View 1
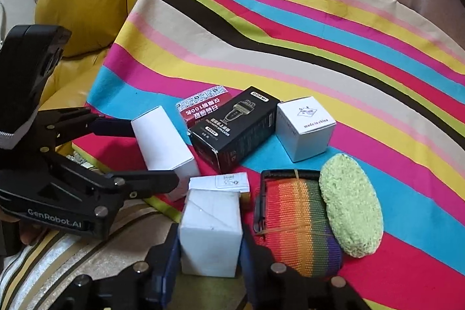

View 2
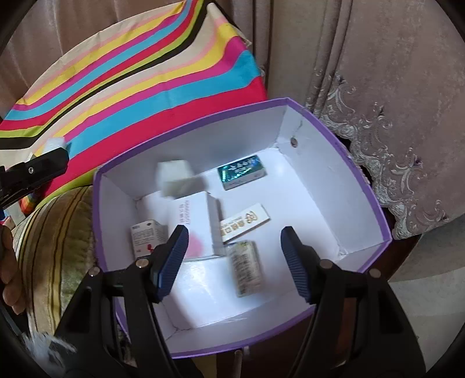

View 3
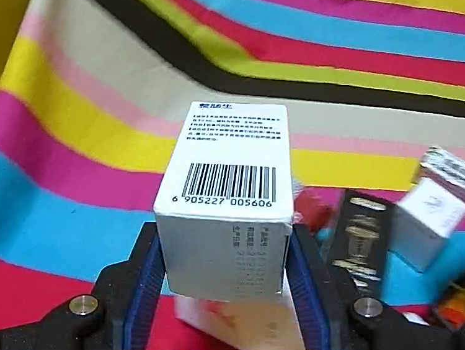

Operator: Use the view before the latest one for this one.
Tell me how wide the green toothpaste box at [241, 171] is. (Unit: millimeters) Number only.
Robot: 38
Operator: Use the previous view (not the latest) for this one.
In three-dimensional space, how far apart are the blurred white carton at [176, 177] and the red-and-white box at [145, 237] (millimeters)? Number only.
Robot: 100
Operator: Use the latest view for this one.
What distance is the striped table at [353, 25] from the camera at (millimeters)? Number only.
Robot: 538
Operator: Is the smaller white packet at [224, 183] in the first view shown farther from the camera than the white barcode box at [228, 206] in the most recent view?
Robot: yes
